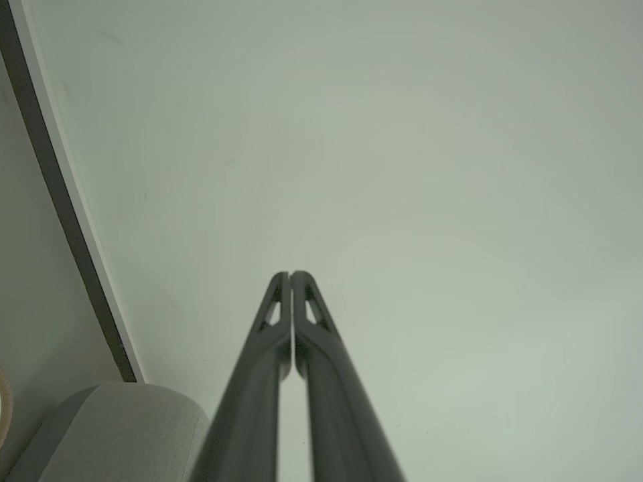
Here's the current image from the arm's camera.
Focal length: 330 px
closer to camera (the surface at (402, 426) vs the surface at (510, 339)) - the surface at (510, 339)
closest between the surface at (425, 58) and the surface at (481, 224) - the surface at (425, 58)
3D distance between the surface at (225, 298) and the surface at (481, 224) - 0.591 m
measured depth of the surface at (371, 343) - 0.867 m
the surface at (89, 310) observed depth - 0.734 m
